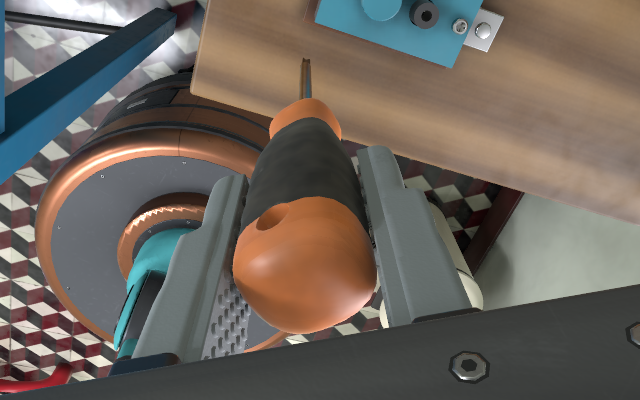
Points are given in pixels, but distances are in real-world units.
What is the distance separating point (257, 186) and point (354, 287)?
0.04 m

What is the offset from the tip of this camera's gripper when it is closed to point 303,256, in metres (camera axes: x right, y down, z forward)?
(0.001, 0.016, -0.052)

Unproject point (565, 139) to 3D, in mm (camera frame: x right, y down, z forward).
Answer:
(180, -44, 353)

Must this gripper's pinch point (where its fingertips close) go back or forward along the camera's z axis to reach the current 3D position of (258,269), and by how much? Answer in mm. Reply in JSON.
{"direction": "back", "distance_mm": 50}

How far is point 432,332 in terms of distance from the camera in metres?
0.06

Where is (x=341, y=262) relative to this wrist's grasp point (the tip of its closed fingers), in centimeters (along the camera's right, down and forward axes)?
(0.9, 1.7, -5.0)

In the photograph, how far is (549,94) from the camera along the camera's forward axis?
33.6 centimetres

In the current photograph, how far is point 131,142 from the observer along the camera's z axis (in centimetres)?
83.7

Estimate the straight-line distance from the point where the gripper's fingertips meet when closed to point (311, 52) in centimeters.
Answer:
18.9

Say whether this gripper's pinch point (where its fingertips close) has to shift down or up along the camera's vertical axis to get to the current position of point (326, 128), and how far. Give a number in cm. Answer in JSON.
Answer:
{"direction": "up", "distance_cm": 1.9}

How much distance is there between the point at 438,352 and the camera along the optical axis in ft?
0.20

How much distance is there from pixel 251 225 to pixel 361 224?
0.03 meters

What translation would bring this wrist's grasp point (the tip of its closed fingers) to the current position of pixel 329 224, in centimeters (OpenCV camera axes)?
(0.6, 0.9, -5.0)

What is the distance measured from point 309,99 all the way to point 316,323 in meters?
0.10

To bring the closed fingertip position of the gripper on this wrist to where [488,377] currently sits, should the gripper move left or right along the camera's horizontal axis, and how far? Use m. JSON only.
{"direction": "right", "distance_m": 0.023}

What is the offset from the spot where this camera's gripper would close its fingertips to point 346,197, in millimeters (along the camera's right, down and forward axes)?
(10, 3, -36)

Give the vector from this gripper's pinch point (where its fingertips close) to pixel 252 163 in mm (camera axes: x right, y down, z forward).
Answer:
(-117, -62, 711)

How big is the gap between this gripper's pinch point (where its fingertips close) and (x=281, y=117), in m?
0.04

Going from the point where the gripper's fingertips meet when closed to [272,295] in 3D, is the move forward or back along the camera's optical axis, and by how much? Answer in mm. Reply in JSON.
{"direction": "back", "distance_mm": 48}

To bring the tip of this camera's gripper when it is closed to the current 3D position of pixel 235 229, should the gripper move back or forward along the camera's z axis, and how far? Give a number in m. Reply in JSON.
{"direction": "back", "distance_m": 0.028}
